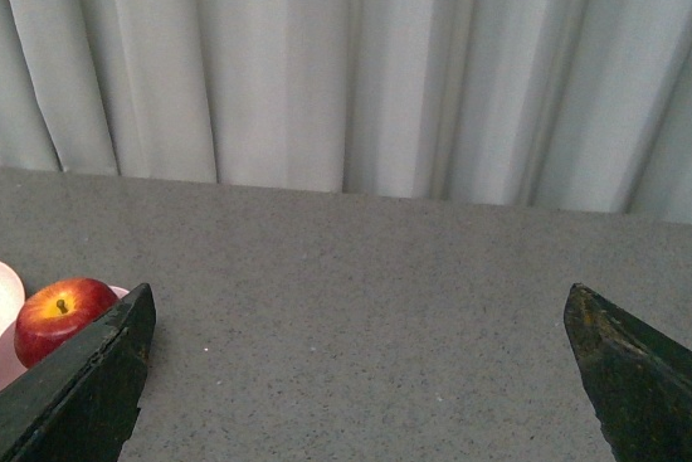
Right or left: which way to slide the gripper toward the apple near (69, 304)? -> For the apple near (69, 304), it's left.
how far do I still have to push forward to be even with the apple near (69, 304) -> About 8.2 in along the axis.
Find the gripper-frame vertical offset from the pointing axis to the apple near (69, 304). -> Shift 8.0 in down.
